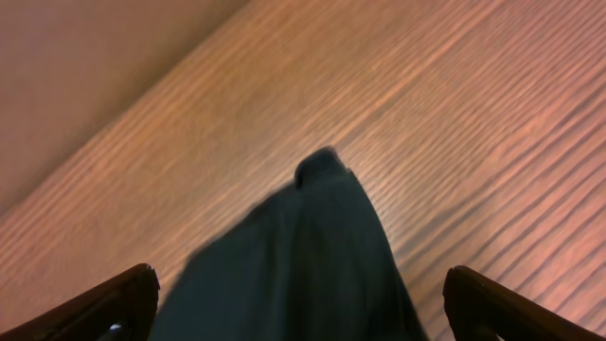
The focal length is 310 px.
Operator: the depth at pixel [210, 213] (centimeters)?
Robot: 25.1
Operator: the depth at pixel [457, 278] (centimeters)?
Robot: 8.8
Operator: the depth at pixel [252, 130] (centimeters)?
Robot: 26.6
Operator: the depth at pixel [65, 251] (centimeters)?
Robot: 27.3
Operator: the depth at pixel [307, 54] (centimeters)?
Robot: 27.6
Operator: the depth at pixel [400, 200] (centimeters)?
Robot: 21.9
